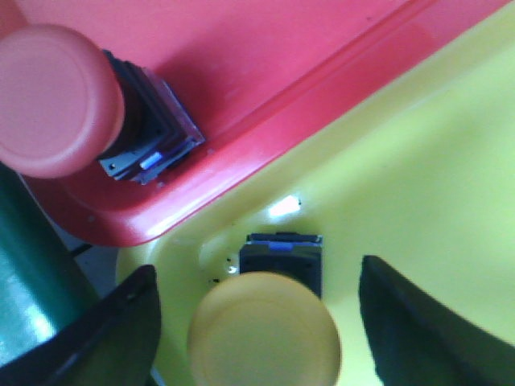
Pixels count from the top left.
Estimate how much forward motion is left before the fingertips draw even with the yellow tray near 418,178.
Answer:
About 5.5 centimeters
Estimate how much forward motion is left before the fingertips draw even with the red tray near 265,72.
Answer:
About 7.5 centimeters
how do i move the hand so it points straight at the red button near 56,100, left/right and up/down
Answer:
5.1 centimeters left, 5.6 centimeters up
